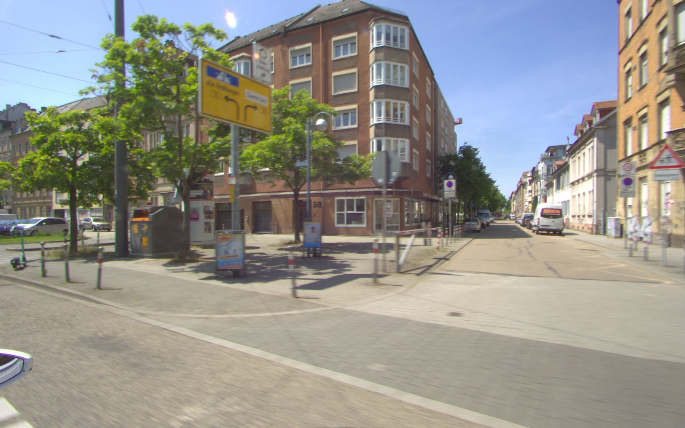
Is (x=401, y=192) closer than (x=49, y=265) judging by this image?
No

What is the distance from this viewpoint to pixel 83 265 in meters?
10.6

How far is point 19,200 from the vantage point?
192 ft

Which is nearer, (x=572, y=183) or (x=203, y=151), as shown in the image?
(x=203, y=151)

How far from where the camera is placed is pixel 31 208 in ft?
186

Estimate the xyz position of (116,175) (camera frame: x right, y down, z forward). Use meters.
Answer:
(-9.60, -1.85, 14.87)

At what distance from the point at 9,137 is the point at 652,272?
278 ft

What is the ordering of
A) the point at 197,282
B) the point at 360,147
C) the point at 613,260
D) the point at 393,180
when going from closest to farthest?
the point at 197,282 → the point at 393,180 → the point at 613,260 → the point at 360,147

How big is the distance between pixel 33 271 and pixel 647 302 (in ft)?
47.1

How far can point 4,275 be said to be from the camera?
31.7ft

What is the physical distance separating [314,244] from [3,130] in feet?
256

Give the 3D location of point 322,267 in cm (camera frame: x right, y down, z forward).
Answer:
(-60, 132, 1022)

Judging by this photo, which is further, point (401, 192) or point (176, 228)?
point (401, 192)

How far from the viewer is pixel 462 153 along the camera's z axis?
41703 millimetres

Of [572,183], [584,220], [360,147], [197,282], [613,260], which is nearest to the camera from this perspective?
[197,282]

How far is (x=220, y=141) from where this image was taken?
1069 cm

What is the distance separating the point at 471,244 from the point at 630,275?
1091 cm

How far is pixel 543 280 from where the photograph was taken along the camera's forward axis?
8.37 metres

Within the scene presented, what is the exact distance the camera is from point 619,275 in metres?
8.95

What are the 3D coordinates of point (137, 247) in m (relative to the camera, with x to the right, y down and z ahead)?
(-7.28, 0.92, 12.39)

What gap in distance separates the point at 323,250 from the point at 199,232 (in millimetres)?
5716

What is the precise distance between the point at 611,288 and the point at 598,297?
4.58 ft

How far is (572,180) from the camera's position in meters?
37.9
